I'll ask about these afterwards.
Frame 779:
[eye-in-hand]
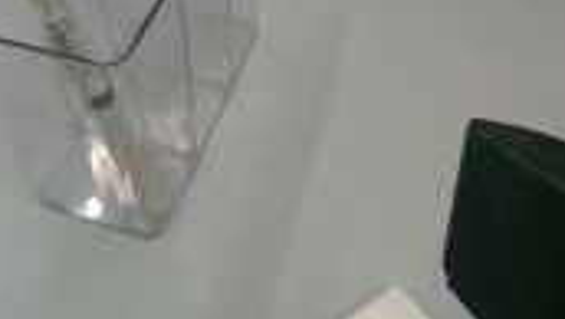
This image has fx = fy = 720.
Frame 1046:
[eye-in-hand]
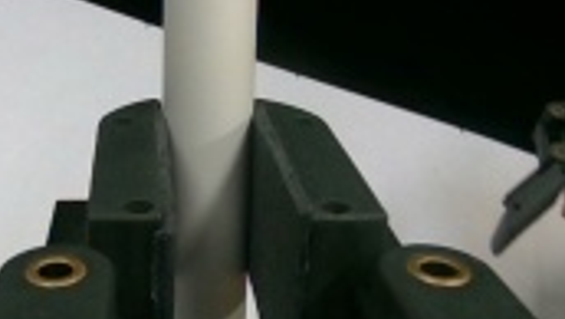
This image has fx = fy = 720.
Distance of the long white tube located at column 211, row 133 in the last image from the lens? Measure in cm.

10.0

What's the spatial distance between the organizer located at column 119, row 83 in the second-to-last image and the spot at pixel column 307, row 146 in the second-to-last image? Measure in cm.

12.1

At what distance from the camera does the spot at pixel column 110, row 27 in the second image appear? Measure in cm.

54.8

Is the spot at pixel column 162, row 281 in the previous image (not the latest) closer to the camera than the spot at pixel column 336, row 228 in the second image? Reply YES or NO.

NO

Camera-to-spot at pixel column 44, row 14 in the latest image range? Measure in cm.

54.1

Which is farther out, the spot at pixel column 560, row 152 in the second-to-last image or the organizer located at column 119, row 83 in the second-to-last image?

organizer located at column 119, row 83 in the second-to-last image

